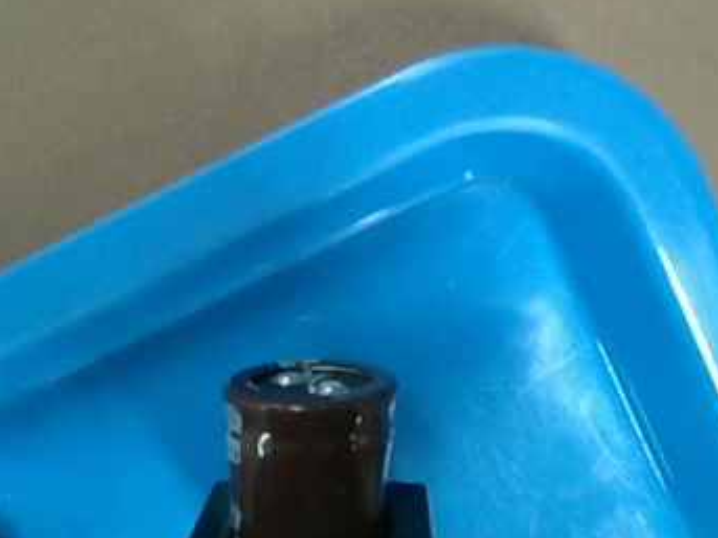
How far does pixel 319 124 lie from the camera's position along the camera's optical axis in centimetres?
13.0

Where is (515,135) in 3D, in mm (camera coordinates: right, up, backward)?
(26, 22, -132)

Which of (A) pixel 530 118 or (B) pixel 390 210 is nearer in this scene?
(A) pixel 530 118

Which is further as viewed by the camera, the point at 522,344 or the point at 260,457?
the point at 522,344

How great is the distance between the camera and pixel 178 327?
0.17 m

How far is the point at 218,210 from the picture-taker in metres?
0.13

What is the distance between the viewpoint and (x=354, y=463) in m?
0.13

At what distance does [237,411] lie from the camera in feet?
0.42

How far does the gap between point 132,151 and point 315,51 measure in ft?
0.14

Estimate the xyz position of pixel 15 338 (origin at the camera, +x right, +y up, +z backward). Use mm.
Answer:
(-59, -12, -140)

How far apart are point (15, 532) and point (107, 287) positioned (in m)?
0.08

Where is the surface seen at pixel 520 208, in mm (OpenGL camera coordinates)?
(32, 12, -162)

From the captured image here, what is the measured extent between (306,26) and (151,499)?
105mm

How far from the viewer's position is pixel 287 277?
0.17 m

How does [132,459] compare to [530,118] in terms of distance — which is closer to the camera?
[530,118]

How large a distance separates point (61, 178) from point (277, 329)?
0.05 m

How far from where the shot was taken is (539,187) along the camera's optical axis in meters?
0.15

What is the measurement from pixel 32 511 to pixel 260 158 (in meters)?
0.10

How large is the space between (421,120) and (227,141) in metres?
0.05

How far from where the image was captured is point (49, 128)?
165 mm

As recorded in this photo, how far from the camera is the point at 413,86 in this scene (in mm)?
128
